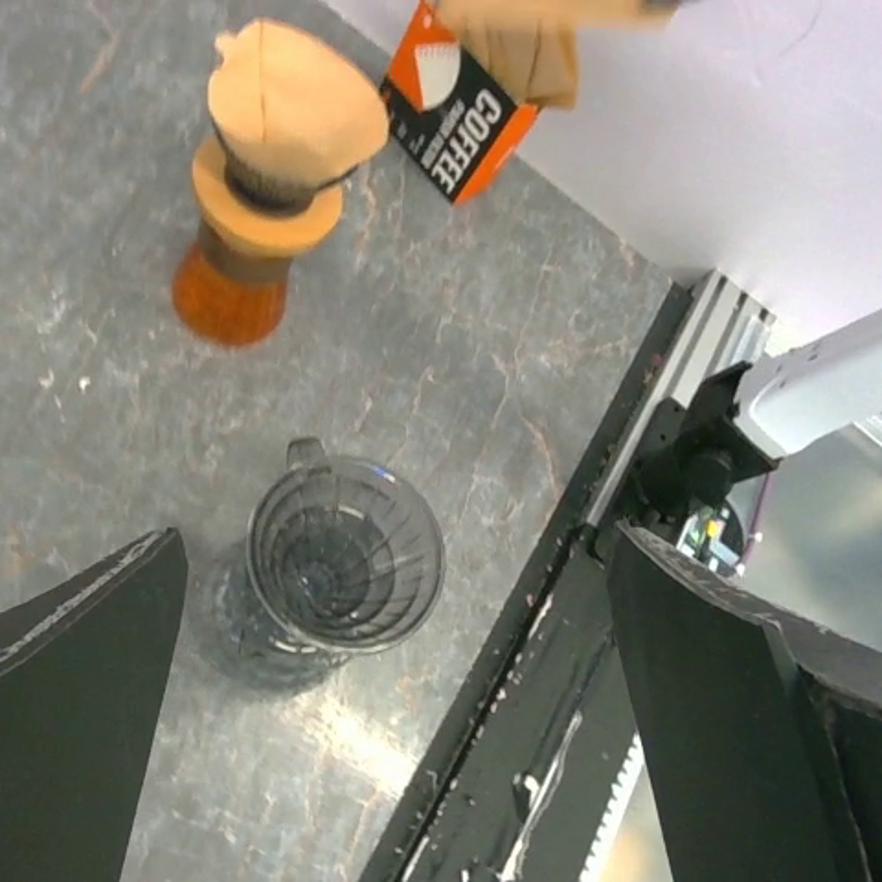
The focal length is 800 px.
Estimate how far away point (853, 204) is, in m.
0.764
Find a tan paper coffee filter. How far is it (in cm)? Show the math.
Pixel: (296, 109)
Opposite edges: (220, 60), (368, 159)
Size in pixels = sqrt((368 - 220)**2 + (159 - 60)**2) = 178 px
Physical size ~ 9.8 cm
Distance = focal length * physical size / size in pixels = 800 * 9.8 / 178 = 44.0 cm
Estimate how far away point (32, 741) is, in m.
0.086
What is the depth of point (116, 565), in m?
0.118
